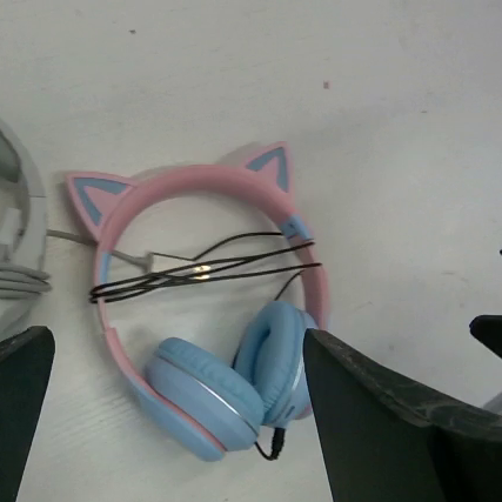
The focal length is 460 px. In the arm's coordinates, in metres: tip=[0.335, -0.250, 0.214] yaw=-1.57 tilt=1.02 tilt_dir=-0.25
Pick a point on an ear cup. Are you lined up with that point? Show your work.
Ear cup: pixel (186, 375)
Spot straight below the gripper: (84, 332)
Error right in the picture ≈ 0.052 m
Error up in the picture ≈ -0.025 m
Picture right, in the arm's axes = (cos(yaw), sin(yaw)) = (cos(-1.57), sin(-1.57)) = (0.001, -1.000)
Picture up, in the arm's axes = (-sin(yaw), cos(yaw)) = (1.000, 0.001)
Move = error right × picture right + error up × picture up = 0.052 × (0.001, -1.000) + (-0.025) × (1.000, 0.001) = (-0.025, -0.052) m
New position = tip + move = (0.335, -0.250) + (-0.025, -0.052) = (0.310, -0.302) m
Length of the move = √((-0.025)² + (-0.052)²) = 0.058 m
Lined up (within 0.02 m)? 0.058 ≥ 0.02, so no
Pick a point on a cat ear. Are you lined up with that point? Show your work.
Cat ear: pixel (95, 193)
Spot straight below the gripper: (84, 332)
Error right in the picture ≈ 0.002 m
Error up in the picture ≈ 0.095 m
Picture right, in the arm's axes = (cos(yaw), sin(yaw)) = (cos(-1.57), sin(-1.57)) = (0.001, -1.000)
Picture up, in the arm's axes = (-sin(yaw), cos(yaw)) = (1.000, 0.001)
Move = error right × picture right + error up × picture up = 0.002 × (0.001, -1.000) + 0.095 × (1.000, 0.001) = (0.095, -0.002) m
New position = tip + move = (0.335, -0.250) + (0.095, -0.002) = (0.430, -0.252) m
Length of the move = √(0.095² + (-0.002)²) = 0.095 m
Lined up (within 0.02 m)? 0.095 ≥ 0.02, so no
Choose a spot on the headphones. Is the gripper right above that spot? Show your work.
Headphones: pixel (213, 406)
Spot straight below the gripper: (84, 332)
Error right in the picture ≈ 0.066 m
Error up in the picture ≈ -0.043 m
Picture right, in the arm's axes = (cos(yaw), sin(yaw)) = (cos(-1.57), sin(-1.57)) = (0.001, -1.000)
Picture up, in the arm's axes = (-sin(yaw), cos(yaw)) = (1.000, 0.001)
Move = error right × picture right + error up × picture up = 0.066 × (0.001, -1.000) + (-0.043) × (1.000, 0.001) = (-0.043, -0.066) m
New position = tip + move = (0.335, -0.250) + (-0.043, -0.066) = (0.292, -0.316) m
Length of the move = √((-0.043)² + (-0.066)²) = 0.079 m
Lined up (within 0.02 m)? 0.079 ≥ 0.02, so no
